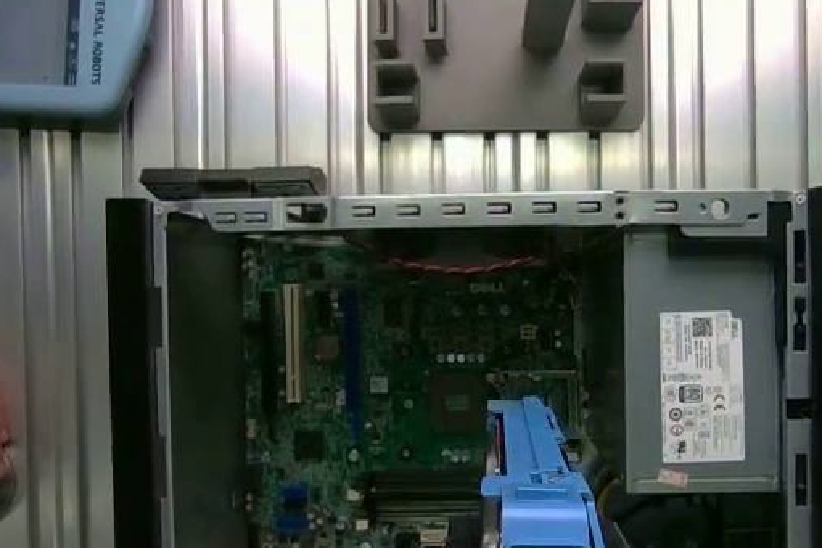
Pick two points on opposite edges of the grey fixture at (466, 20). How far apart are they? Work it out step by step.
Physical size ≈ 20.7 cm
Opposite edges: (369, 20), (645, 20)
Size in pixels = 645 - 369 = 276 px
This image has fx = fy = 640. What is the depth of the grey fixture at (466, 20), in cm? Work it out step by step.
Depth = focal length × physical size / size in pixels = 640 × 20.7 / 276 = 48.0 cm
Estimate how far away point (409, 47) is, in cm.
47.6
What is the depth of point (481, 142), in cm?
48.5
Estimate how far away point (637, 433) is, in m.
0.328
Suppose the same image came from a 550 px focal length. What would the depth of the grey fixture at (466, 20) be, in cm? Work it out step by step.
Depth = focal length × physical size / size in pixels = 550 × 20.7 / 276 = 41.2 cm
